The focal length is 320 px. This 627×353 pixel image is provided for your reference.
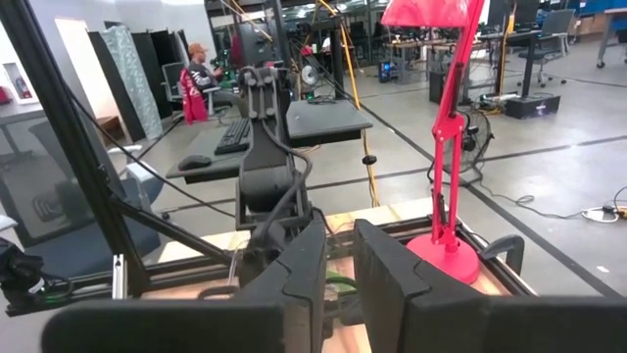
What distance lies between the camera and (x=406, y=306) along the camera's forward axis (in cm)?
6.2

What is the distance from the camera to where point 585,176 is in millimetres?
2575

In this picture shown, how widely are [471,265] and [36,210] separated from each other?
74.03 inches

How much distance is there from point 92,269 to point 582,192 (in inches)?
125.98

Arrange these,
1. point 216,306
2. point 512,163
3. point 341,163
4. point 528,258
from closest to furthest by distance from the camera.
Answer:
1. point 216,306
2. point 528,258
3. point 512,163
4. point 341,163

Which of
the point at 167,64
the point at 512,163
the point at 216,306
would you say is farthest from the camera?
the point at 167,64

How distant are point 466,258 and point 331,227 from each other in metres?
0.33

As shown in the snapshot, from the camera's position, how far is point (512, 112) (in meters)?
4.09

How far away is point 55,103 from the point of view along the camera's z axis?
51.3 cm

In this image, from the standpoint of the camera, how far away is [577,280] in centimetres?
166.4

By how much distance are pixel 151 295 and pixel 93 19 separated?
572.0 cm

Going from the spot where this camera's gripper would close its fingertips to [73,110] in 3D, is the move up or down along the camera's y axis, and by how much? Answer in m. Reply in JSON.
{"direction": "up", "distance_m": 0.133}

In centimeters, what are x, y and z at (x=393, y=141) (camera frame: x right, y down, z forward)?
(102.4, -45.5, 393.4)

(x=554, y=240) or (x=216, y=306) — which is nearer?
(x=216, y=306)

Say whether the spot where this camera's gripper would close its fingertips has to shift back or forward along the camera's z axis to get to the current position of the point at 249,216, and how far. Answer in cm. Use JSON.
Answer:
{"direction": "forward", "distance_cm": 25.6}

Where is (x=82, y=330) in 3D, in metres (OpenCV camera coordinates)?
(-0.026, 0.017, 0.035)

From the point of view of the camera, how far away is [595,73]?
17.438ft

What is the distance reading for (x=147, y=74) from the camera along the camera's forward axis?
5383mm

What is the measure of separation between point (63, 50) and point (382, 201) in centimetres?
459.5

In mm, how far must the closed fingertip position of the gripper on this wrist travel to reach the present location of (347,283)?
524

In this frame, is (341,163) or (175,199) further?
(341,163)

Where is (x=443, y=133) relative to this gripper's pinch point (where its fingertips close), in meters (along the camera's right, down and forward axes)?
(0.212, -0.093, 0.420)

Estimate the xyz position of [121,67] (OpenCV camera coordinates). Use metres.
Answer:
(-2.765, -1.627, 4.598)

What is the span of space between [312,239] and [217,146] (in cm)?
136.9

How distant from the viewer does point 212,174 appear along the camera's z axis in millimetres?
1171

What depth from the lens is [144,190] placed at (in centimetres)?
155.1

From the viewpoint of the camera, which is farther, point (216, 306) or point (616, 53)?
point (616, 53)
